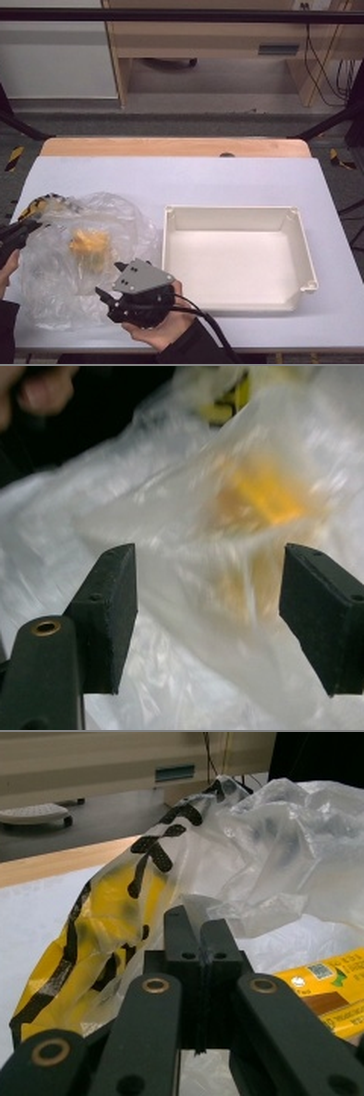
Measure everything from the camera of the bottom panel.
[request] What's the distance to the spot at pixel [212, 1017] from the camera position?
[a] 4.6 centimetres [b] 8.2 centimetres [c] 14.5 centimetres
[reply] b
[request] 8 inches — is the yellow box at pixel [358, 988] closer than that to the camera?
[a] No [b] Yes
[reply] b
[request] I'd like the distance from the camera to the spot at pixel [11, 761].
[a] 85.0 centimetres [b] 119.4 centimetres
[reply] b
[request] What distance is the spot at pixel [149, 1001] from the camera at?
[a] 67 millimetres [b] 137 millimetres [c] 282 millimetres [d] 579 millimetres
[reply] a
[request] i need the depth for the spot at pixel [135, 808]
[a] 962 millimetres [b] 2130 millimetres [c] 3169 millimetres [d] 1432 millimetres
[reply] b
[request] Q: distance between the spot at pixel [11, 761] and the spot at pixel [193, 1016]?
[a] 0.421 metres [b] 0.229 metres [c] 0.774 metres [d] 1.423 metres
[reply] d
